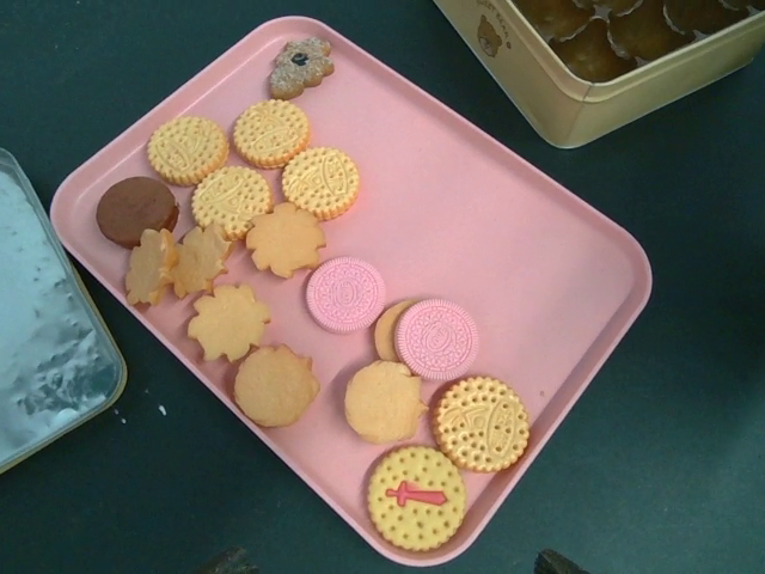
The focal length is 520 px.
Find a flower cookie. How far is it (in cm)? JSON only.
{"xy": [305, 66], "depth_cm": 34.2}
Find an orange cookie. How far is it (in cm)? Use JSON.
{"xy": [274, 126], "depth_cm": 32.3}
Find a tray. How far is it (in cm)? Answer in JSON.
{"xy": [478, 236], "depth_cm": 30.9}
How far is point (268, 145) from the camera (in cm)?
31.9
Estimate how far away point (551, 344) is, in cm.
28.6
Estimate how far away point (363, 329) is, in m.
0.288
